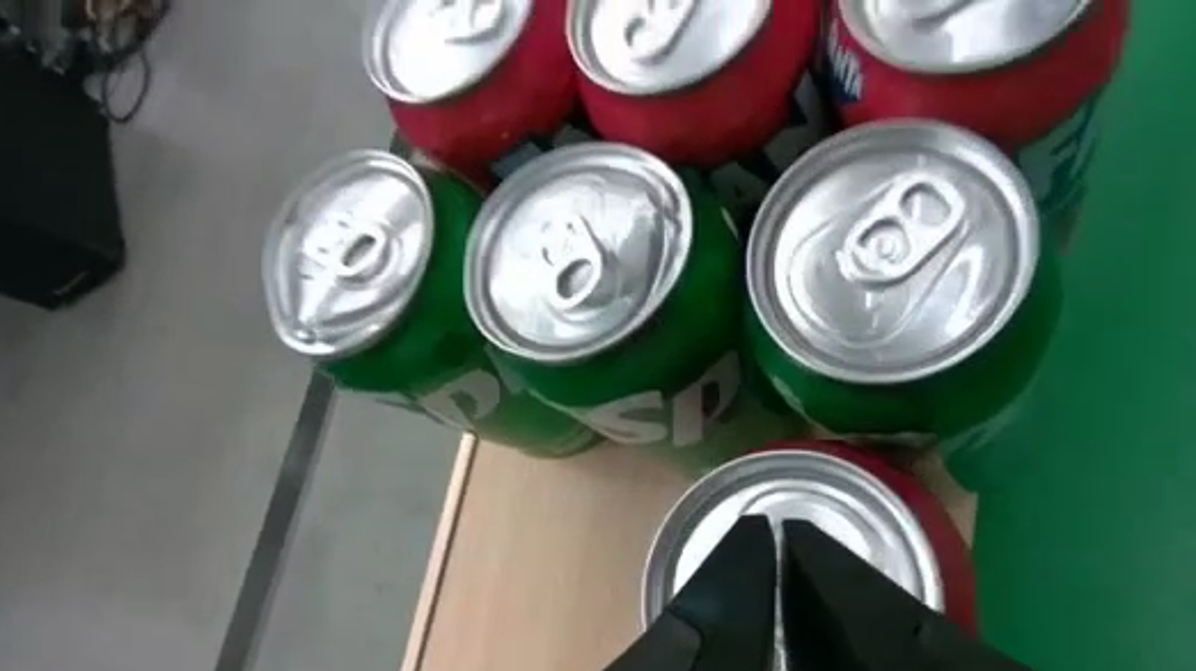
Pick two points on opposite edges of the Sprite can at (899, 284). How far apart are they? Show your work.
True size ≈ 5.4 cm
Opposite edges: (750, 290), (1055, 278)
Apparent size = √((1055 - 750)² + (290 - 278)²) = 305 px
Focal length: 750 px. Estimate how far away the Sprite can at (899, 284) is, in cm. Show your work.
Depth = focal length × true size / apparent size = 750 × 5.4 / 305 = 13.3 cm
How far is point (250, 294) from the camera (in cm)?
163.8
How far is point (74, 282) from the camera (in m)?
1.83
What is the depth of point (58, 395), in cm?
178.0
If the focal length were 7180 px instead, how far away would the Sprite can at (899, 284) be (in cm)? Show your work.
Depth = focal length × true size / apparent size = 7180 × 5.4 / 305 = 127.1 cm
